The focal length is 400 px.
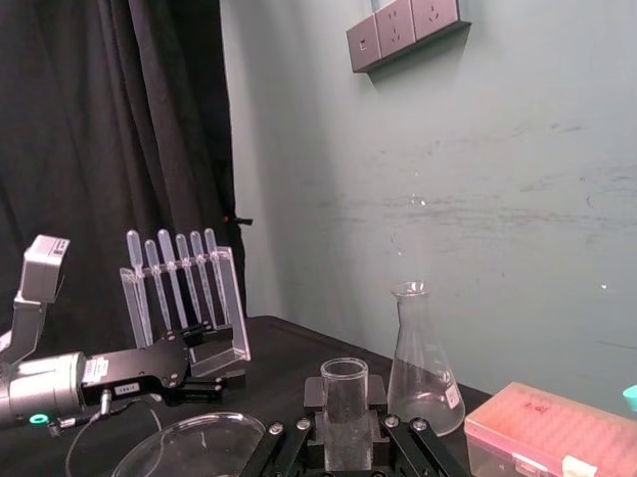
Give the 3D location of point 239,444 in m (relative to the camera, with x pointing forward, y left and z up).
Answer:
(0.286, 0.057, -0.149)

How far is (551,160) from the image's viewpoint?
61.3cm

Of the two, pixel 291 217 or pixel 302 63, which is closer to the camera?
pixel 302 63

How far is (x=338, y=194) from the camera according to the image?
1.04 m

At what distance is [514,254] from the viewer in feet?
2.26

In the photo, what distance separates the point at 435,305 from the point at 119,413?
64.0cm

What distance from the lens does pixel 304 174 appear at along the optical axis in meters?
1.15

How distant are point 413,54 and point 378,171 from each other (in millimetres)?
247

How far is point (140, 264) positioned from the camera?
563 millimetres

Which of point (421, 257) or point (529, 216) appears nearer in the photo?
point (529, 216)

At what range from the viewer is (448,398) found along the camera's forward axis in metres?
0.41

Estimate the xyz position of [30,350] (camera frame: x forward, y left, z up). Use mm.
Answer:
(340, 247, -96)

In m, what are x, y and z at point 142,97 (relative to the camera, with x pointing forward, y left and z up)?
(0.973, 0.424, 0.340)

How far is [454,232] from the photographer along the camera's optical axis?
2.565 feet

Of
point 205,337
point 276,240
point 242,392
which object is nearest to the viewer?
point 205,337

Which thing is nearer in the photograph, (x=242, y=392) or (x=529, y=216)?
(x=242, y=392)

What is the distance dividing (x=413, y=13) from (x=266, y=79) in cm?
59.5

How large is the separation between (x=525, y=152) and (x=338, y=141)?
1.527 feet

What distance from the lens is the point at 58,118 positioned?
42.15 inches

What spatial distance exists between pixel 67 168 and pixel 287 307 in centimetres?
77.7

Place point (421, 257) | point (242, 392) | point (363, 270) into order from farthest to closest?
point (363, 270) > point (421, 257) > point (242, 392)

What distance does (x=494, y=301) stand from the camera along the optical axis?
2.430 ft

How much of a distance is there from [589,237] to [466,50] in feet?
1.20
